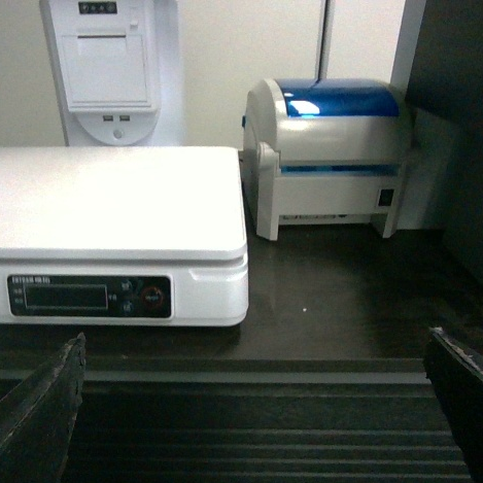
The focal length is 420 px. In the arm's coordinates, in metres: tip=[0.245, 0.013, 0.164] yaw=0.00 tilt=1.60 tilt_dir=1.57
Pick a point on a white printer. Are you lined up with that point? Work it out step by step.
White printer: pixel (325, 141)
Spot straight below the gripper: below the picture
Error right in the picture ~ 0.109 m
Error up in the picture ~ 0.381 m
Picture right, in the arm's axes = (cos(yaw), sin(yaw)) = (cos(0.00), sin(0.00)) = (1.000, 0.000)
Picture up, in the arm's axes = (-sin(yaw), cos(yaw)) = (0.000, 1.000)
Move = error right * picture right + error up * picture up = 0.109 * (1.000, 0.000) + 0.381 * (0.000, 1.000) = (0.109, 0.381) m
New position = tip + move = (0.245, 0.013) + (0.109, 0.381) = (0.354, 0.394) m
Distance to move = sqrt(0.109**2 + 0.381**2) = 0.396 m
Lined up (within 0.02 m)? 0.396 >= 0.02, so no
